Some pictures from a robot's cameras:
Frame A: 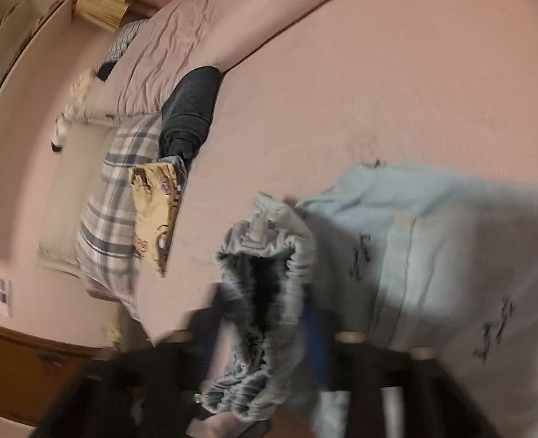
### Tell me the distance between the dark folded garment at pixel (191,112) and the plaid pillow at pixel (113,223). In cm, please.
41.4 centimetres

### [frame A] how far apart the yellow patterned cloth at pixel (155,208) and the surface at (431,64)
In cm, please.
52.8 centimetres

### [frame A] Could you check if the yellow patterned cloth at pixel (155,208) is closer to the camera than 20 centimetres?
no

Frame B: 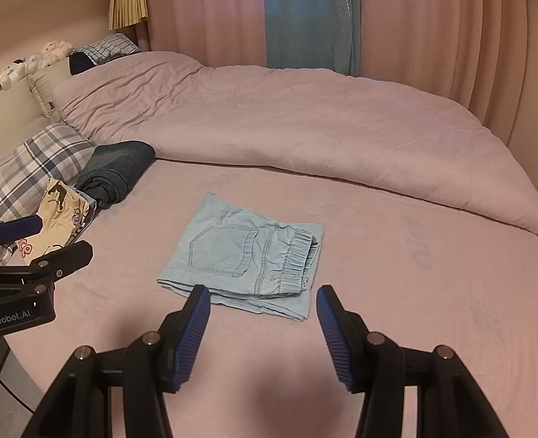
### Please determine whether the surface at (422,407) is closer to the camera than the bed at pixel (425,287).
yes

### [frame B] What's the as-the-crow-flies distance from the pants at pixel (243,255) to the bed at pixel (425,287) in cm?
30.4 centimetres

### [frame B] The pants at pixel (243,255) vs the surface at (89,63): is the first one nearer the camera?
yes

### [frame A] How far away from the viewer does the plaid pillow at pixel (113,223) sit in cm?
61.5 centimetres

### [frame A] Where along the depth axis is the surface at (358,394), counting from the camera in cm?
5.2 centimetres

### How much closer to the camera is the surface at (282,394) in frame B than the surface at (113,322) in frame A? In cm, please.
85.3 centimetres

